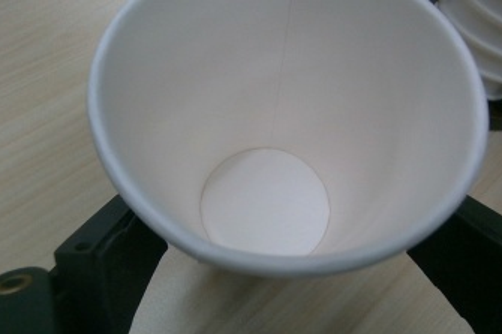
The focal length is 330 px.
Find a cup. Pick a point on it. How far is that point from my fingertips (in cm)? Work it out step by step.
Where the fingertips would meet: pixel (284, 198), depth ≈ 11.2 cm
Cup: pixel (289, 135), depth ≈ 15.1 cm
Forward = object depth - fingertip depth = 15.1 - 11.2 = 3.9 cm
Right of the fingertips ≈ 0.6 cm
Down from the fingertips ≈ -2.7 cm
Straight-line distance = √(forward² + right² + down²) = √(3.9² + 0.6² + (-2.7)²) = 4.8 cm
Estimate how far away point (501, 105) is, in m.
0.169
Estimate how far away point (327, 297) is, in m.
0.139
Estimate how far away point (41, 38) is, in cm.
19.7
